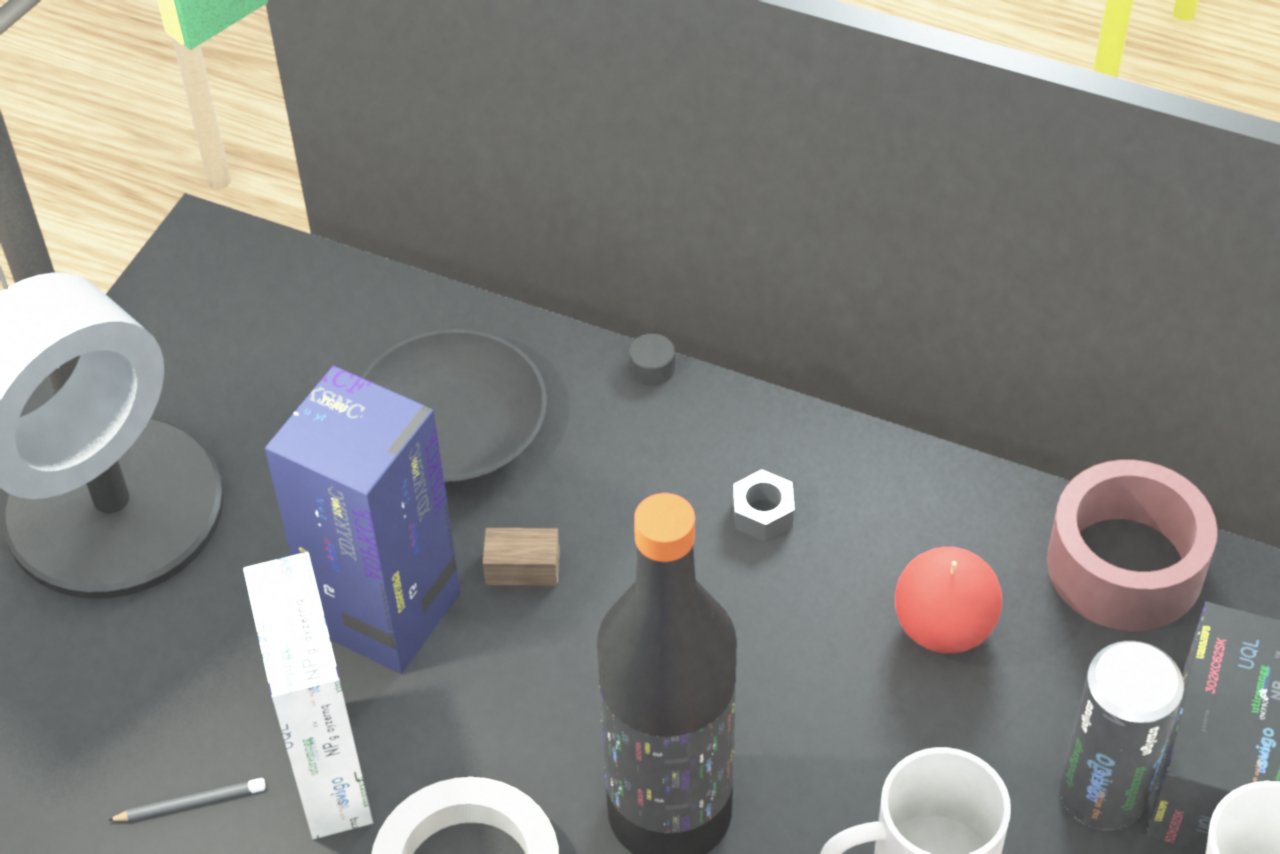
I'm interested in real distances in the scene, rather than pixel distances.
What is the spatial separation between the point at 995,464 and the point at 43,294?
2.174 feet

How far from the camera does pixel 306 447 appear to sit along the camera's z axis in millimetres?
1288

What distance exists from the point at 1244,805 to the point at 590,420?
52.2 cm

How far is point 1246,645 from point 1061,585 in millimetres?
142

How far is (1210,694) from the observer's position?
131.2 centimetres

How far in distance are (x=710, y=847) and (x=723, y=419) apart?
0.331 meters

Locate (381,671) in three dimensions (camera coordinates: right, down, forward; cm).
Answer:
(-16.5, 15.6, 142.0)

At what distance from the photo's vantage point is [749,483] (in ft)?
4.861

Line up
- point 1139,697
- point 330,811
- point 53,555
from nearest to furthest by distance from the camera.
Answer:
point 1139,697 < point 330,811 < point 53,555

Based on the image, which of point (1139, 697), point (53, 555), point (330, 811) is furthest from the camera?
point (53, 555)

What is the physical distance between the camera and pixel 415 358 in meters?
1.560

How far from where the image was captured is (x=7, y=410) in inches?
44.75

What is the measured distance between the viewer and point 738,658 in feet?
4.663

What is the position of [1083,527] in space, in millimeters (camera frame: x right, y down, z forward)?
(294, 67, 1476)

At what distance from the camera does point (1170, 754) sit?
1291 millimetres

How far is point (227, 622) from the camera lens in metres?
1.446

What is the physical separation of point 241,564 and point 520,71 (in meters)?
0.443

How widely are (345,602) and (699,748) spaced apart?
27.2 centimetres

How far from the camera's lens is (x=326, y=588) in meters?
1.383

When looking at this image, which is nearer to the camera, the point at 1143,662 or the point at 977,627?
the point at 1143,662

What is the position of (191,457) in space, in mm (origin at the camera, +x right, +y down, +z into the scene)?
(-304, 21, 1512)

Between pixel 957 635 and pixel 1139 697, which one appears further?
pixel 957 635
